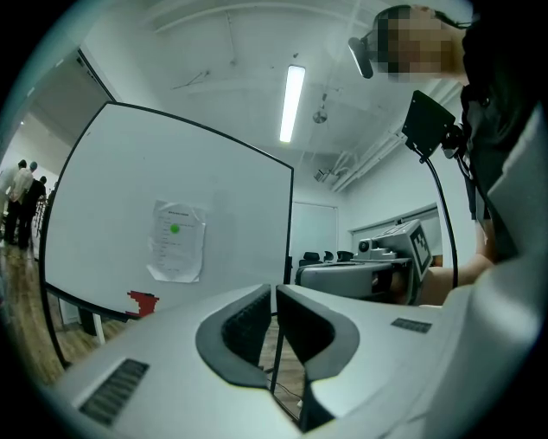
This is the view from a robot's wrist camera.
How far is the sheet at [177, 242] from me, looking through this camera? It's about 0.41 meters away.
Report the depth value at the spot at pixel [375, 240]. About 0.16 meters.
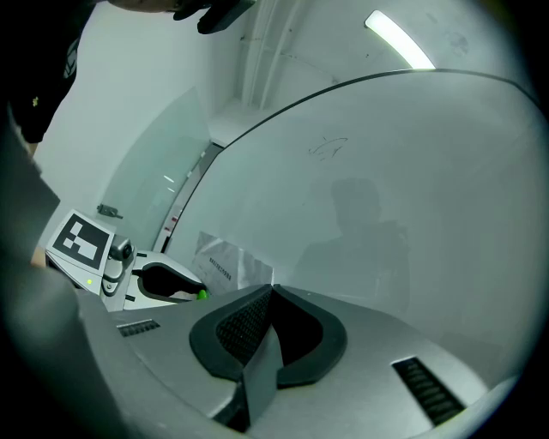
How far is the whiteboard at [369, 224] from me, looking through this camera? It's about 0.08 meters away.
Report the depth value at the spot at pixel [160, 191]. About 1.12 meters.
